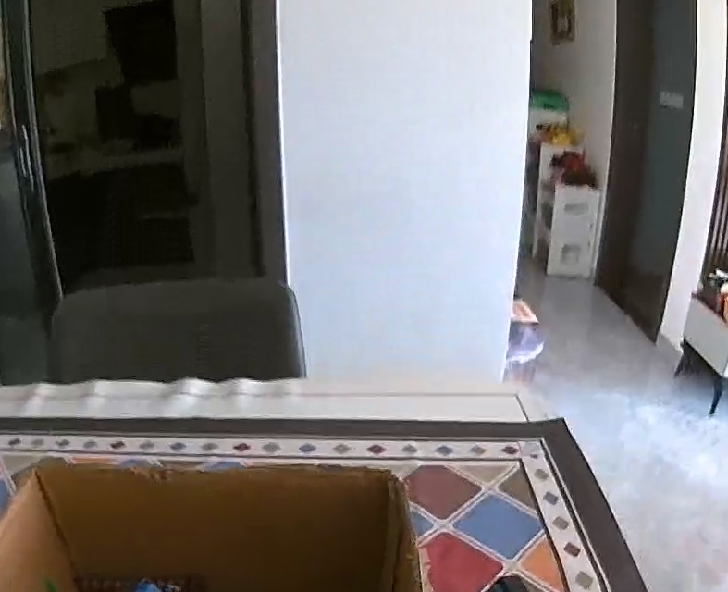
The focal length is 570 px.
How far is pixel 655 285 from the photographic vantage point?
9.348 feet

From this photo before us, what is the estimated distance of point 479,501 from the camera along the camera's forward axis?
51.2cm

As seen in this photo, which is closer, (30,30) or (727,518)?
(30,30)

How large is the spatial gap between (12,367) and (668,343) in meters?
2.837

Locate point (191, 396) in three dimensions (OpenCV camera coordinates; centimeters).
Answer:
(-21.9, 12.3, 69.1)

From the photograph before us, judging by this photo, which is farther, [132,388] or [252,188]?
[252,188]

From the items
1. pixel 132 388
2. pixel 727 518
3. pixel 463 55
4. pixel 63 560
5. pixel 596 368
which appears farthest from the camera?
pixel 596 368

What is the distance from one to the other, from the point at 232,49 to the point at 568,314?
2.278 metres

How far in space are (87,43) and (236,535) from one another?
12.030 feet

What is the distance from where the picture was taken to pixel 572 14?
3.540m

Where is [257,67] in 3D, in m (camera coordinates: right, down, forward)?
(-0.240, -0.564, 1.289)

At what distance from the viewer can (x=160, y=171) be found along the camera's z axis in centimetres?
322.4

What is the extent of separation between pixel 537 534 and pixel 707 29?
2.557 meters

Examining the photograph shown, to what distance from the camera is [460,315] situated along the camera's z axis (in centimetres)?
153.3

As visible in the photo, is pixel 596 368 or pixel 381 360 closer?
pixel 381 360

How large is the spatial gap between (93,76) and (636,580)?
12.323ft

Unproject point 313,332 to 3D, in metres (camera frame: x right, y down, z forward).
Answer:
(-0.136, 0.098, 1.535)

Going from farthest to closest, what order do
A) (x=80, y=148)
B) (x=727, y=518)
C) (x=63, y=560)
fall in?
(x=80, y=148) → (x=727, y=518) → (x=63, y=560)

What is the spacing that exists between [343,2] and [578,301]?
244.0 cm

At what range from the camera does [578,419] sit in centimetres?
201.0

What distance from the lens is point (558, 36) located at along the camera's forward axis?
3830mm

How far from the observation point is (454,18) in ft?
4.152

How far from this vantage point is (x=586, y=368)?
2.412 meters
